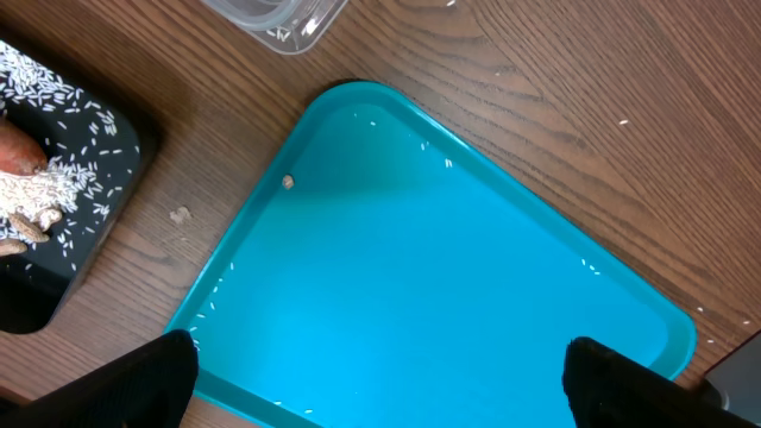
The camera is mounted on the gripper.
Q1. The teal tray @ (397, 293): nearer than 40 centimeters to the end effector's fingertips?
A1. Yep

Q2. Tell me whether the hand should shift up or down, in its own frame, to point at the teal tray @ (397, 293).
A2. Down

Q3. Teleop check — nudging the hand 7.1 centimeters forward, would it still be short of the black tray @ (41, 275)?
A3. Yep

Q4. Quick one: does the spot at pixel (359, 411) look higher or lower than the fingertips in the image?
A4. Lower

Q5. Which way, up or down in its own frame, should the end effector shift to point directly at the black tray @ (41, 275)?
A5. Down

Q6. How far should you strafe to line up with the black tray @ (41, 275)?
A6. Left by 26.6 centimeters

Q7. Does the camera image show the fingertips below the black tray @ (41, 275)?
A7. Yep

